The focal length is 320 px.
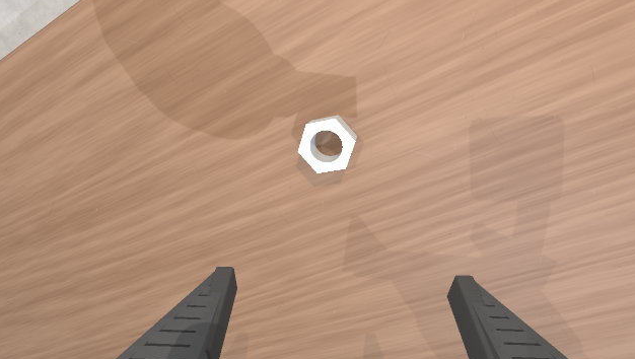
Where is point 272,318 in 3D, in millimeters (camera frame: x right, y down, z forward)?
(-38, 115, 273)

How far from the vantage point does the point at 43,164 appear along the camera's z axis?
0.872ft

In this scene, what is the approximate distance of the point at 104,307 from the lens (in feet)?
1.001

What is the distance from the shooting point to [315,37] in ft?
0.646

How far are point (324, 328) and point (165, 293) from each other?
5.54 inches

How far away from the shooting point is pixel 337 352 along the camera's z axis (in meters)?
0.272

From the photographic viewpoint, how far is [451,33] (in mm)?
184

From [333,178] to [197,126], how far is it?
0.104 m

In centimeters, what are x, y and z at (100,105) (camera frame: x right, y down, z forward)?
(-16.2, -5.5, 23.9)

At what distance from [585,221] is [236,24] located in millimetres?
252

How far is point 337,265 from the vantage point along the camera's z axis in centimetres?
24.6

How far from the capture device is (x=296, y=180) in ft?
0.753

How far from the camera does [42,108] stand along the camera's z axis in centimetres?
24.9

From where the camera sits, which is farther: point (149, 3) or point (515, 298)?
point (515, 298)

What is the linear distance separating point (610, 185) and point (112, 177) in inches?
13.56
